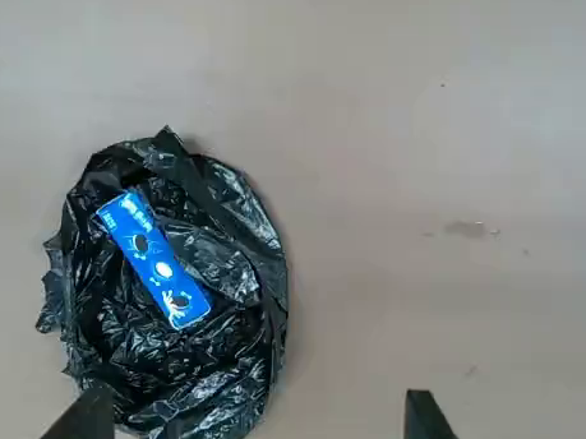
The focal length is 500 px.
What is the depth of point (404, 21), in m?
0.614
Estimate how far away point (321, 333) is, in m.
0.687
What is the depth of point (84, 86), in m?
0.617
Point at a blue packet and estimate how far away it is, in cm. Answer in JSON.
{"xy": [128, 220], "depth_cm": 58.5}
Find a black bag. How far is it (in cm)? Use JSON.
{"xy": [190, 388], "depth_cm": 64.1}
